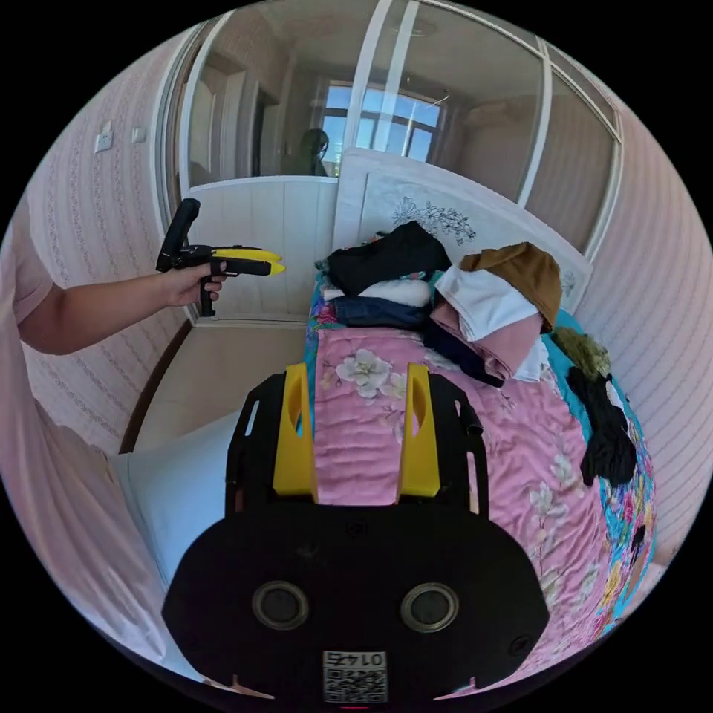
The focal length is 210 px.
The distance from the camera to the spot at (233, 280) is 1.00 m.
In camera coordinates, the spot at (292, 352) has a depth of 1.22 m.
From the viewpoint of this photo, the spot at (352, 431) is 0.35 m away.
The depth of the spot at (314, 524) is 0.04 m.
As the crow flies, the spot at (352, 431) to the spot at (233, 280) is 1.12 m.
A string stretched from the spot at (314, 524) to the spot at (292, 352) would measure 1.24 m.
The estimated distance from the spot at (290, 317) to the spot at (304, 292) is 0.21 m.
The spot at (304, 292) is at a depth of 1.10 m.
